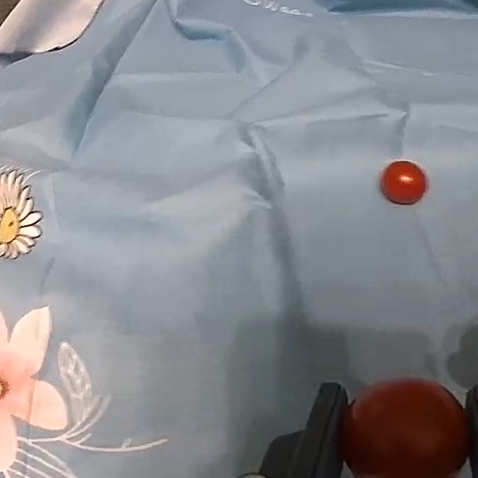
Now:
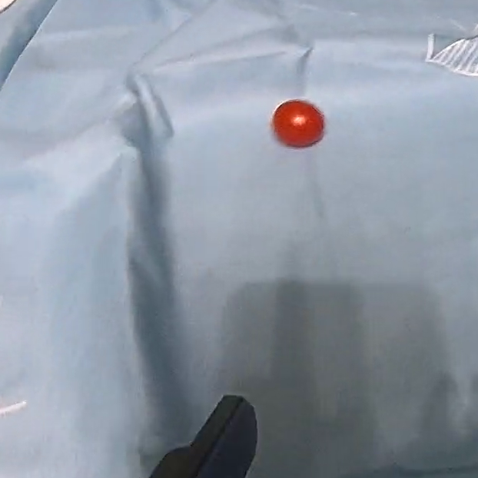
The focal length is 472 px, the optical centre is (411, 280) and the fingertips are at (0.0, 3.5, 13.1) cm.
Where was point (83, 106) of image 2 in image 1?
[196, 153]
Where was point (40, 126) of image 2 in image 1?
[148, 169]
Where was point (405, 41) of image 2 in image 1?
out of view
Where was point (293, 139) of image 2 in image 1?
[402, 196]
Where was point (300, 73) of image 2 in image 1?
[399, 134]
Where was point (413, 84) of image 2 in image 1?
out of view
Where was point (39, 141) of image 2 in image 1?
[152, 184]
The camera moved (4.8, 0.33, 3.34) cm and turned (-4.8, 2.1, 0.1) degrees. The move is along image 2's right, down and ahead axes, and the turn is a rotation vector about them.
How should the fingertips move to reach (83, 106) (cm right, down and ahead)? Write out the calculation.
Match in image 1: (196, 153)
Lens distortion: too large to triangulate
Depth ~ 20.2 cm
Right of the camera ~ -18.3 cm
Down from the camera ~ -9.7 cm
From the fingertips = (right, down, depth) - fingertips = (-18.3, -9.7, 20.2) - (0.0, 3.5, 13.1) = (-18.3, -13.2, 7.1) cm
Between the fingers? no
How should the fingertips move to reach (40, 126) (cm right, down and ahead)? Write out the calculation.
Match in image 1: (148, 169)
Lens distortion: too large to triangulate
Depth ~ 19.6 cm
Right of the camera ~ -21.2 cm
Down from the camera ~ -8.8 cm
From the fingertips = (right, down, depth) - fingertips = (-21.2, -8.8, 19.6) - (0.0, 3.5, 13.1) = (-21.2, -12.3, 6.5) cm
Between the fingers? no
